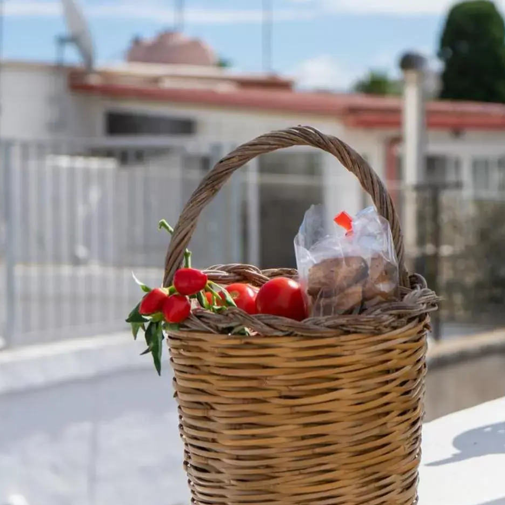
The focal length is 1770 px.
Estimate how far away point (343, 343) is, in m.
1.204
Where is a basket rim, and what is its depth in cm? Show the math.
Location: (309, 326)
Opposite edges: (168, 332), (437, 309)
Span in the image = sqrt((437 - 168)^2 + (332 - 309)^2) = 270 px
Real span ≈ 18.4 cm
Depth = focal length * real span / span in the image = 1770 * 18.4 / 270 = 120.6 cm
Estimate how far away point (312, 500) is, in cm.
122.5
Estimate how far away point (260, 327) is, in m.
1.189
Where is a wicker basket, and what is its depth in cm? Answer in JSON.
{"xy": [299, 403], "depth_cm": 120.1}
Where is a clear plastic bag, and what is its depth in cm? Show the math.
Location: (346, 261)
Opposite edges: (314, 205), (371, 305)
Span in the image = sqrt((371 - 314)^2 + (305 - 205)^2) = 115 px
Real span ≈ 8.2 cm
Depth = focal length * real span / span in the image = 1770 * 8.2 / 115 = 126.2 cm
